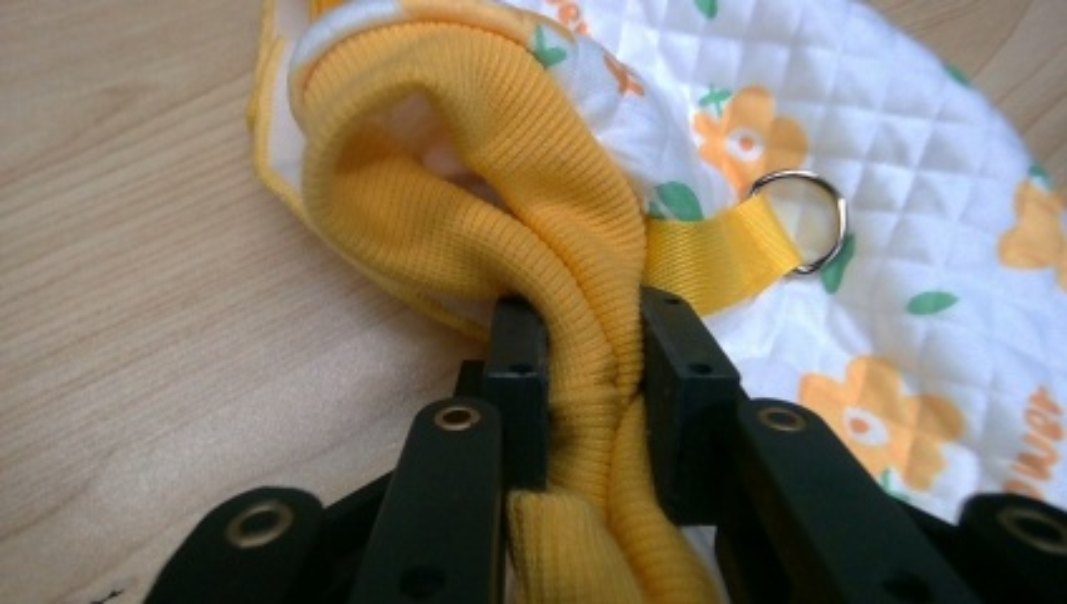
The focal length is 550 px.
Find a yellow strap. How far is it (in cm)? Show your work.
Pixel: (715, 260)
Edge pixels: (712, 218), (730, 302)
Size in the image = √((730 - 712)² + (302 - 218)²) = 86 px
Actual size ≈ 1.6 cm
Depth = focal length · actual size / size in the image = 550 · 1.6 / 86 = 10.2 cm
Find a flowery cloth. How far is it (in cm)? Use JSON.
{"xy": [738, 89], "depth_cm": 12.0}
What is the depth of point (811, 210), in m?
0.112
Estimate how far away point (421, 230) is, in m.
0.085
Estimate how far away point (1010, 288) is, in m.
0.109
